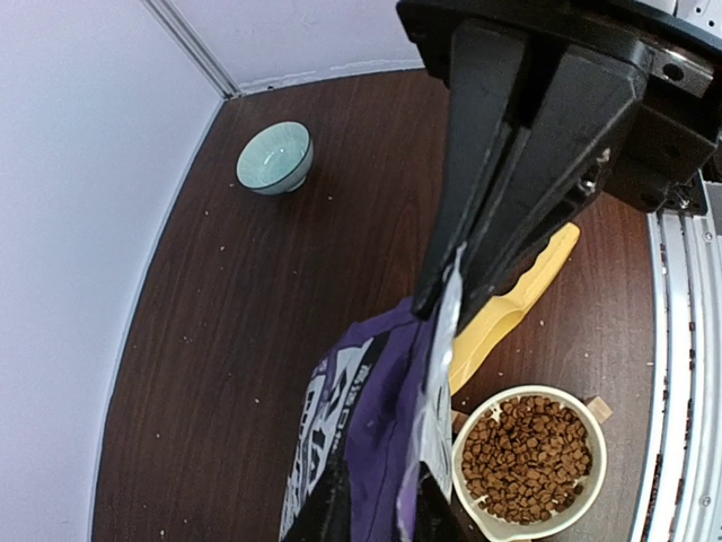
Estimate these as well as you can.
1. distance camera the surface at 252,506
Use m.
0.363 m
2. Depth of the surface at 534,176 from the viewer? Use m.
0.077 m
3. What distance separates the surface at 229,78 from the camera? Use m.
0.680 m
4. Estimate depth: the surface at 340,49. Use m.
0.589 m
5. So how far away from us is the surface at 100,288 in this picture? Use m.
0.501 m
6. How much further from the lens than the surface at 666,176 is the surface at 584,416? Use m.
0.161 m
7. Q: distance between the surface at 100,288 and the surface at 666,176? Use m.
0.666 m
